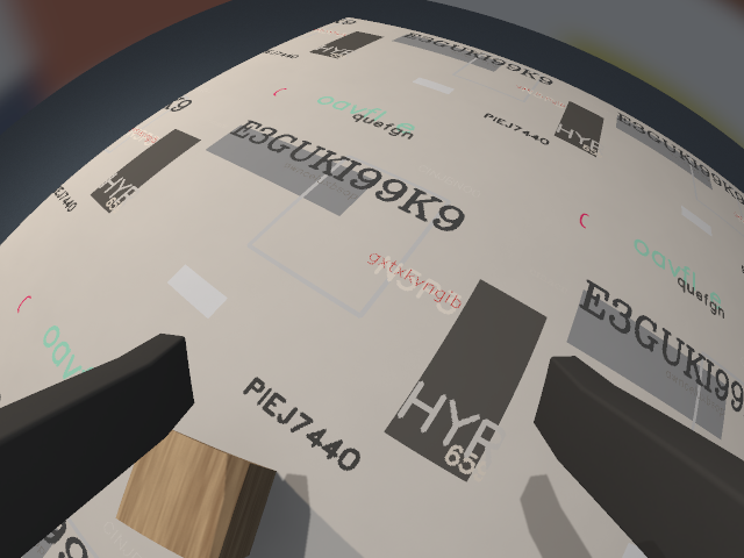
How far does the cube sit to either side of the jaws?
6.5 centimeters left
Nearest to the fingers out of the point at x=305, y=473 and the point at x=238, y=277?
the point at x=305, y=473
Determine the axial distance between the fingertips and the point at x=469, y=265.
14.7 centimeters
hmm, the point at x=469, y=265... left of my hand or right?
right
